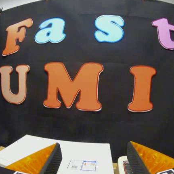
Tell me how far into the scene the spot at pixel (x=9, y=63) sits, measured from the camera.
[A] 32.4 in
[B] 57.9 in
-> [A] 32.4 in
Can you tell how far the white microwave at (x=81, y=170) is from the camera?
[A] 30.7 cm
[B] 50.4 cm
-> [A] 30.7 cm
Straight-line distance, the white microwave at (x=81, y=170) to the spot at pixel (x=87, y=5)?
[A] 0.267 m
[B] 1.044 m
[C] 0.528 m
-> [B] 1.044 m
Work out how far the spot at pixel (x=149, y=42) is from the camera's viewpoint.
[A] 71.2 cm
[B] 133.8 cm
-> [A] 71.2 cm
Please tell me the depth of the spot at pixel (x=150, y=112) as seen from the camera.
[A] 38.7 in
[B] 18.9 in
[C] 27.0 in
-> [C] 27.0 in
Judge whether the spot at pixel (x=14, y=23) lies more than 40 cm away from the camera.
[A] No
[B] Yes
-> [B] Yes
